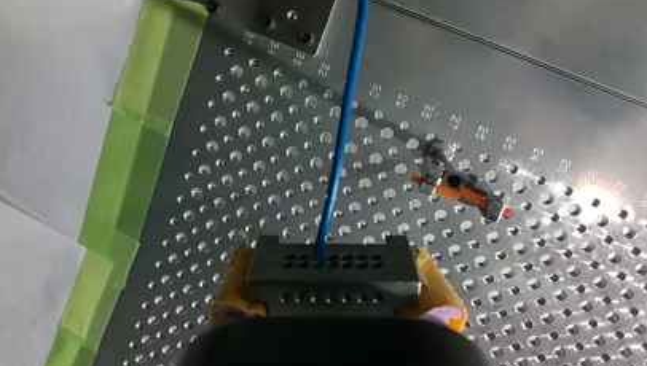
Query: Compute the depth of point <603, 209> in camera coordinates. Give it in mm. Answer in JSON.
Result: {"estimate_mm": 331}
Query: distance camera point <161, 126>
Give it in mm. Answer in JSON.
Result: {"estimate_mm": 376}
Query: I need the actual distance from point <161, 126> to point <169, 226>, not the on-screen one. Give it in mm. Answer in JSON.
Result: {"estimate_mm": 81}
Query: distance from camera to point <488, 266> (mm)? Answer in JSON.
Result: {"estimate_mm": 351}
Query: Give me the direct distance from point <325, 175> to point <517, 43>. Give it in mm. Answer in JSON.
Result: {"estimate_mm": 159}
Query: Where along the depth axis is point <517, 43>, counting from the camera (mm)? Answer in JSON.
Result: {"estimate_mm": 324}
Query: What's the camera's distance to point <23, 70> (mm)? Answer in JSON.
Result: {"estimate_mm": 391}
